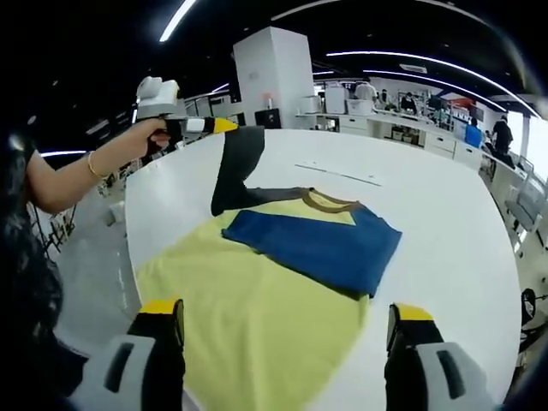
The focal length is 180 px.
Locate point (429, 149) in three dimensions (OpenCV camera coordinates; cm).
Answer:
(170.2, -80.8, 146.5)

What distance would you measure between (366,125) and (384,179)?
1961 mm

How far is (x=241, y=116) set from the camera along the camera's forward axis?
308.7cm

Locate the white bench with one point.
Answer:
(444, 205)

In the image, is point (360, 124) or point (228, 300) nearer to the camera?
point (228, 300)

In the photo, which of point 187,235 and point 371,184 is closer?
point 187,235

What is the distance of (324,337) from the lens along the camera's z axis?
173 mm

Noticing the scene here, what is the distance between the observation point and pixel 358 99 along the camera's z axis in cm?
178.8

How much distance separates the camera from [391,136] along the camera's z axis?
3.581m

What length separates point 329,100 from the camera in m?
2.026

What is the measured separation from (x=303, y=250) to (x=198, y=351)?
0.218 metres

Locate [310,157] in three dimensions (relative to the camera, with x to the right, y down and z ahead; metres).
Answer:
(0.103, -0.231, 0.641)

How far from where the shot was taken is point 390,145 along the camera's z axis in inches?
27.70

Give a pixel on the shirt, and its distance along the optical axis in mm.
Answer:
(256,317), 205 mm

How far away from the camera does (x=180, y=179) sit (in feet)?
2.285

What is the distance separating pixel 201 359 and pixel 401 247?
34.7 cm

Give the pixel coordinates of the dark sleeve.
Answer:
[233,167]

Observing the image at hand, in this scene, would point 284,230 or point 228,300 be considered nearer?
point 228,300

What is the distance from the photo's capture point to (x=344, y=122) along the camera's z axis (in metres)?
2.057

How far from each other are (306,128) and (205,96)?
4186 mm
